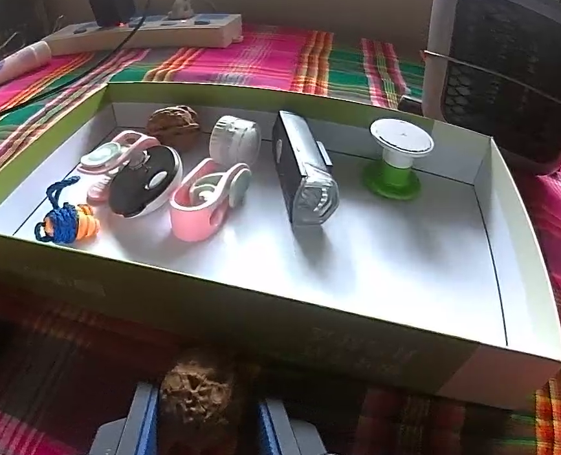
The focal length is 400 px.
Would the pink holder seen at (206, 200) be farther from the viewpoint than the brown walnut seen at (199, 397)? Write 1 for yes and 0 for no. 1
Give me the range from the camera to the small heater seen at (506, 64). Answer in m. 0.210 metres
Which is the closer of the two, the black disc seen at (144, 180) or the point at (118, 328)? the point at (118, 328)
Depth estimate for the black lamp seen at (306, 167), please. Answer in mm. 174 millimetres
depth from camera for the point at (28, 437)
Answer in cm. 10.1 centimetres
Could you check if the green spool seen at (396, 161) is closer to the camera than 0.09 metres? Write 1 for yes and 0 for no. 0
